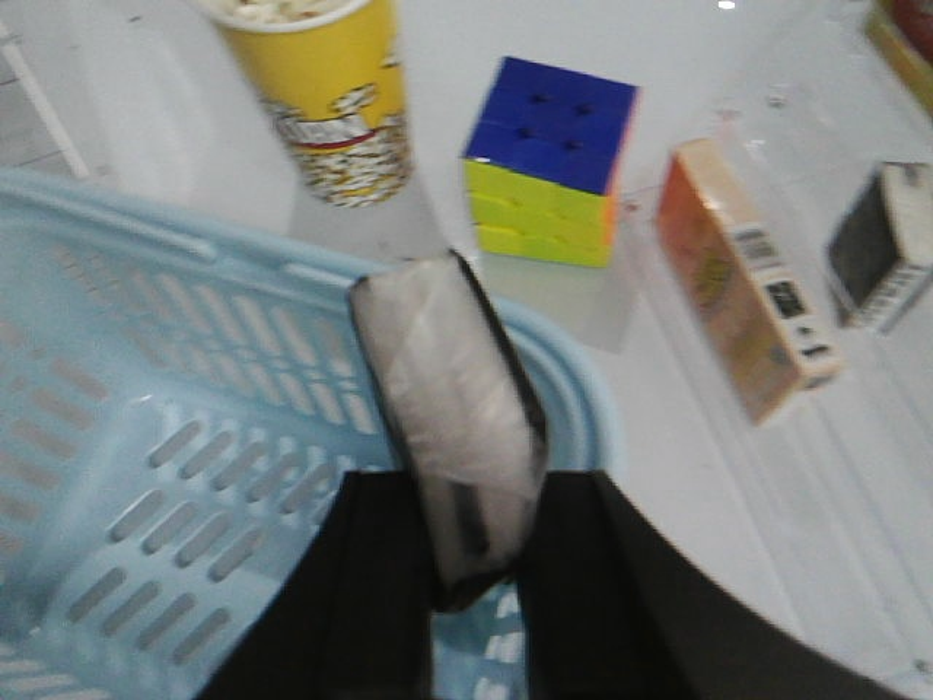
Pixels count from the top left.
Passing an item from the spot of the yellow paper cup @ (x=325, y=72) to the spot of the colour cube @ (x=543, y=153), which image direction does it move: left or right?
Options: left | right
right

If sunlight bounced off a mirror at the yellow paper cup @ (x=325, y=72) and landed on the colour cube @ (x=543, y=153), which way in the frame would the reflected light travel, left or right?
Options: left | right
right

